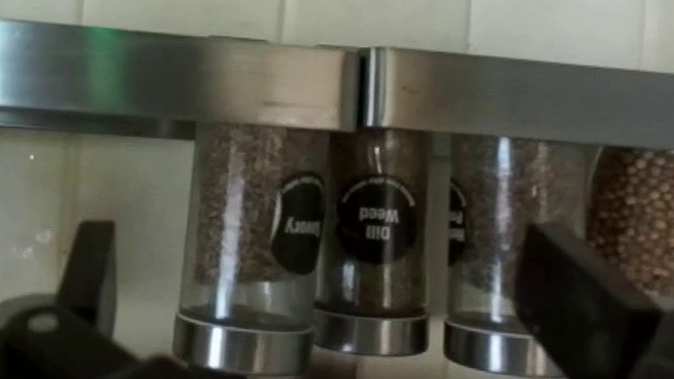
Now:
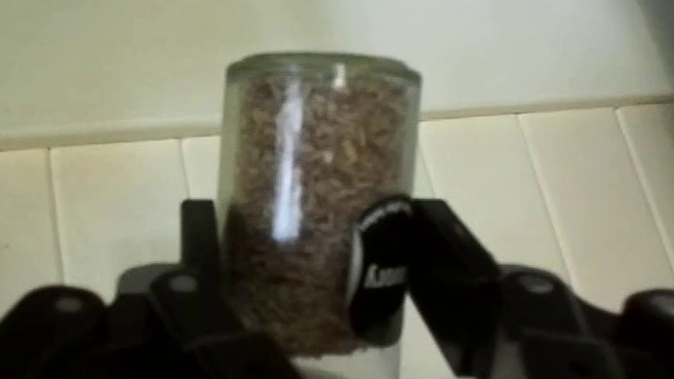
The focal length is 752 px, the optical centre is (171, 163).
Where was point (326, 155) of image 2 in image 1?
moved
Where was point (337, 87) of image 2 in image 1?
moved
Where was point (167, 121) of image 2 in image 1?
out of view
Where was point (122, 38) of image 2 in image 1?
out of view
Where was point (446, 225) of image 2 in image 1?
on the gripper
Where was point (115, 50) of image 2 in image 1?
out of view
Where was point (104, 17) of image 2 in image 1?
out of view
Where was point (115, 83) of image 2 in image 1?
out of view
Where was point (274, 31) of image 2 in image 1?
out of view
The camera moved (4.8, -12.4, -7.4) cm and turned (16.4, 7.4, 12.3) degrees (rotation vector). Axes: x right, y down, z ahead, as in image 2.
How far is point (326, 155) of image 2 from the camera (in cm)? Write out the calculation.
Same point in image 1: it moved, so can't triangulate
Estimated depth: about 14.9 cm
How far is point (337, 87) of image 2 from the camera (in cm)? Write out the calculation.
Same point in image 1: it moved, so can't triangulate
Estimated depth: about 14.7 cm
